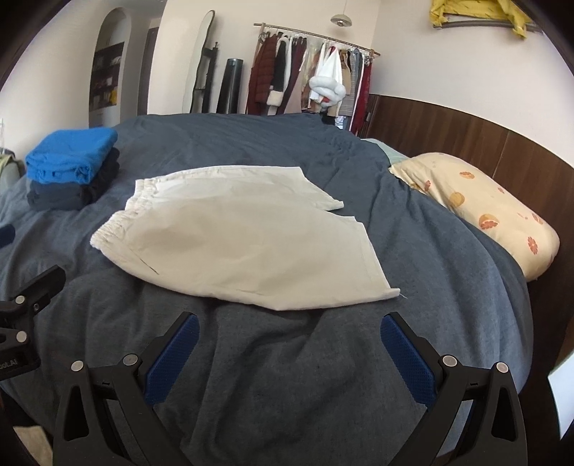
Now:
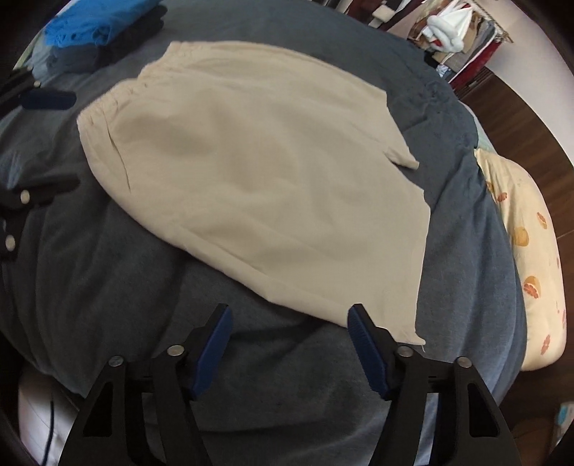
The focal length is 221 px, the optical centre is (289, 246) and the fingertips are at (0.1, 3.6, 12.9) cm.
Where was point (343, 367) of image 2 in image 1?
[346, 328]
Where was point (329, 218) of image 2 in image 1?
[294, 254]
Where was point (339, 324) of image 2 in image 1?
[331, 307]
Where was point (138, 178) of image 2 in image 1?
[161, 267]
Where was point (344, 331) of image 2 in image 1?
[338, 308]
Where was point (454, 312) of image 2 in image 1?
[420, 270]
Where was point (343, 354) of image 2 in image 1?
[342, 321]
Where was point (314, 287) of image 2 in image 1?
[303, 293]
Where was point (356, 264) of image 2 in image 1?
[325, 272]
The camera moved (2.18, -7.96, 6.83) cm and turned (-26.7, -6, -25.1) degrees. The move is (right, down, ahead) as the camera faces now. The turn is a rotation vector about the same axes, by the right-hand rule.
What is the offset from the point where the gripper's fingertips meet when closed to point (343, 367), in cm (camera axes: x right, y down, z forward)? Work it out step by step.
In image 1: (346, 328)
Lens distortion: large, but it has little effect on this depth
Corrected for the turn = (346, 328) rotated by (26.7, 6, 25.1) degrees = (349, 245)
Parallax in y = 245 - 367 = -122 px
Pixels from centre = 245 - 246 = -1 px
Depth = (focal length · move down - pixels from centre · move ahead) / parallax = (221 · (-7.96) - (-1) · 6.83) / (-122) = (-1759.16 - (-6.83)) / (-122) = -1752.33 / (-122) = 14.4 cm
Right of the camera ≈ 4.0 cm
Down from the camera ≈ 9.1 cm
Offset = (right, down, depth) - fingertips = (4.0, 9.1, 14.4) - (0.1, 3.6, 12.9) = (3.9, 5.5, 1.5) cm
Between the fingers? no
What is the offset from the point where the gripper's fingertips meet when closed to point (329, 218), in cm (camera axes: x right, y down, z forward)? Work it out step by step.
In image 1: (294, 254)
Lens distortion: small
Corrected for the turn = (294, 254) rotated by (26.7, 6, 25.1) degrees = (338, 155)
Parallax in y = 155 - 218 = -63 px
Pixels from centre = 155 - 246 = -91 px
Depth = (focal length · move down - pixels from centre · move ahead) / parallax = (221 · (-7.96) - (-91) · 6.83) / (-63) = (-1759.16 - (-621.53)) / (-63) = -1137.63 / (-63) = 18.1 cm
Right of the camera = (x - centre x) · depth / focal length = (329 - 289) · 18.1 / 221 = 3.3 cm
Down from the camera = (y - centre y) · depth / focal length = (218 - 246) · 18.1 / 221 = -2.3 cm
Offset = (right, down, depth) - fingertips = (3.3, -2.3, 18.1) - (0.1, 3.6, 12.9) = (3.2, -5.9, 5.2) cm
Between the fingers? no
